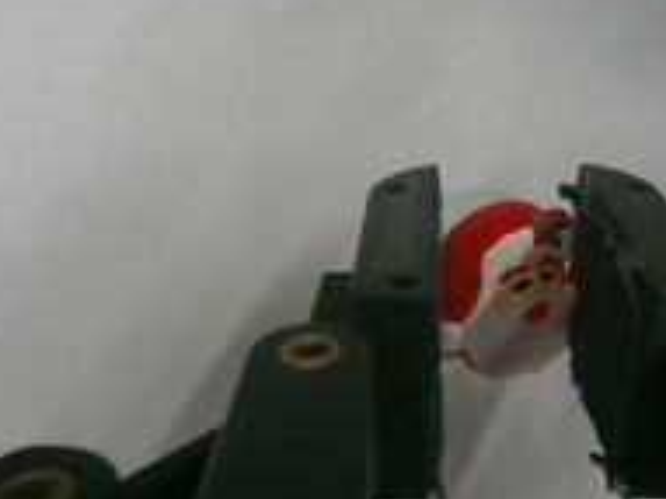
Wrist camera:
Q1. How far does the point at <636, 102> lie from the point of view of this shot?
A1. ~14.8 centimeters

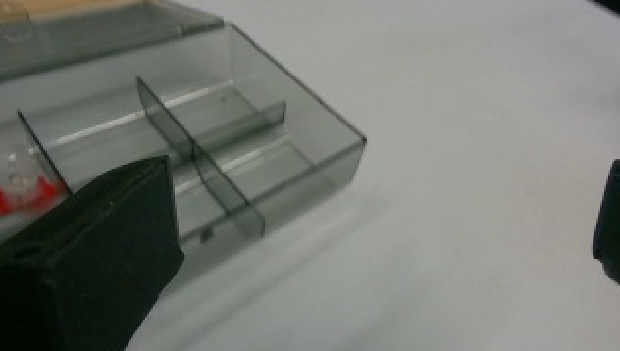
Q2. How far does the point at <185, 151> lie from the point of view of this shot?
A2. ~23.0 centimeters

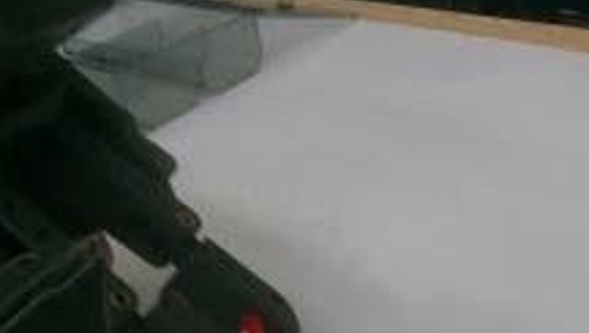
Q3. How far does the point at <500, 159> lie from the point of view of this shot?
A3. ~30.1 centimeters

